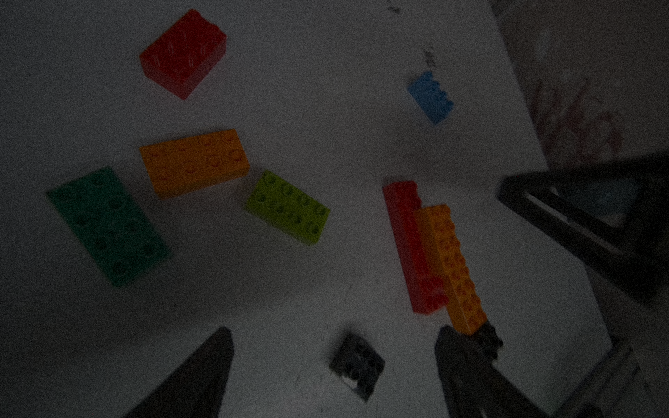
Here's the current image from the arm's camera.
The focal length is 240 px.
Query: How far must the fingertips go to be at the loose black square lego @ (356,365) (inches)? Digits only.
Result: 4.4
